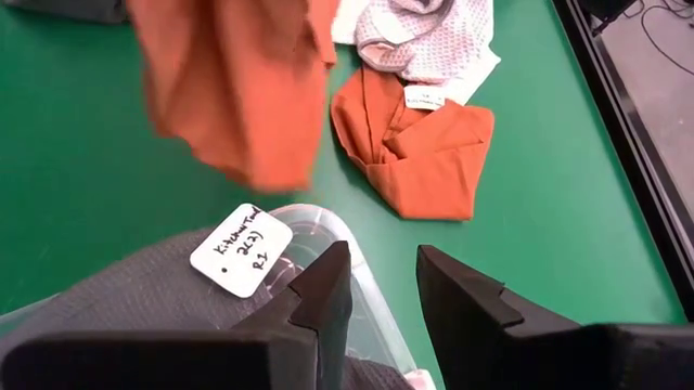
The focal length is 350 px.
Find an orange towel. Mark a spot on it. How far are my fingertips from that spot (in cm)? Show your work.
Where the fingertips would meet: at (389, 258), depth: about 10.9 cm
Orange towel: at (418, 150), depth: about 38.3 cm
Ahead = object depth - fingertip depth = 38.3 - 10.9 = 27.4 cm
Right of the fingertips: about 5.8 cm
Down from the fingertips: about -7.1 cm
Distance = sqrt(ahead^2 + right^2 + down^2) = sqrt(27.4^2 + 5.8^2 + (-7.1)^2) = 28.9 cm
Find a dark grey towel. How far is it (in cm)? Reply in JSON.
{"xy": [148, 294], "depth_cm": 17.2}
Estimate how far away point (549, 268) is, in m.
0.401
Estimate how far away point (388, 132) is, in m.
0.398
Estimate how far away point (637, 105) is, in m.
1.772
